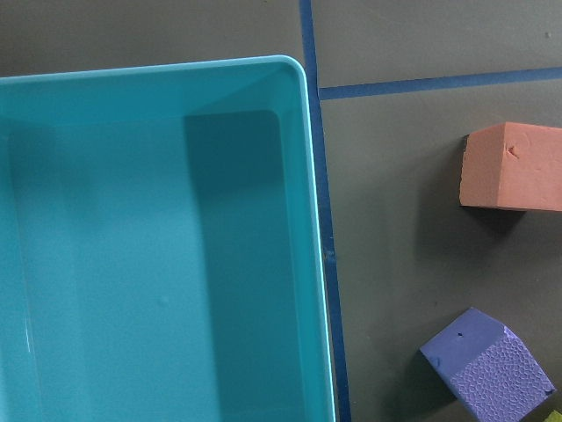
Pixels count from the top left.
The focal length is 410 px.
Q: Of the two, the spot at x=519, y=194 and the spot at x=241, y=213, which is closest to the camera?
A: spot at x=519, y=194
